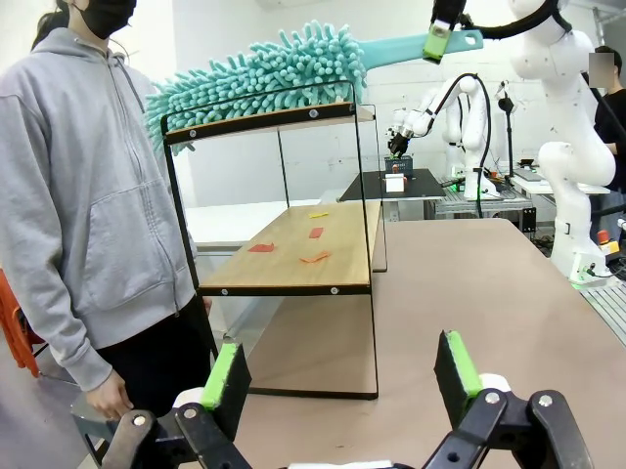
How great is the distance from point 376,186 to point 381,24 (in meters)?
1.82

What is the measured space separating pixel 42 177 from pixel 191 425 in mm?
521

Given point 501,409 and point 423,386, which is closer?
point 501,409

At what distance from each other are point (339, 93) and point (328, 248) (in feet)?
0.69

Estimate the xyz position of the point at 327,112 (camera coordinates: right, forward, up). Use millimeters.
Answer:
(12, 302, 113)

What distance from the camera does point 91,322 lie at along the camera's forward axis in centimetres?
50.5

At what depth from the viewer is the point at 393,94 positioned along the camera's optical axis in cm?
306.4

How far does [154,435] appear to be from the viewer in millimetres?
86

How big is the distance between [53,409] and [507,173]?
3.13 meters

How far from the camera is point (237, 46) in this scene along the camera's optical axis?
8.117 feet

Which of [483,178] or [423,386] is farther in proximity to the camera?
[483,178]

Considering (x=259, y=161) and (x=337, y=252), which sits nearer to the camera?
(x=337, y=252)

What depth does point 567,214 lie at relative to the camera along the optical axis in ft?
2.64

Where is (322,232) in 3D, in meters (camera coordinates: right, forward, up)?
(0.014, 0.555, 0.012)

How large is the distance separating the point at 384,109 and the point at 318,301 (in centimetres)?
286.7

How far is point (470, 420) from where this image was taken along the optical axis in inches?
3.16

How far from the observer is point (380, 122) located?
3.17 m

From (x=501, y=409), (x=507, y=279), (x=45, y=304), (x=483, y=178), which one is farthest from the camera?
(x=483, y=178)

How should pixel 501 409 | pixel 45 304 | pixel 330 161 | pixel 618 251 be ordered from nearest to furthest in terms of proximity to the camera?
pixel 501 409
pixel 45 304
pixel 618 251
pixel 330 161

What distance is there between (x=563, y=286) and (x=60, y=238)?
899 millimetres

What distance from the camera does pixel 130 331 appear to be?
1.837 feet

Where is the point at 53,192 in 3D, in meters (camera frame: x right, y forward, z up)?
(-0.408, 0.448, 0.074)

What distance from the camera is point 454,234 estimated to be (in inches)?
36.98
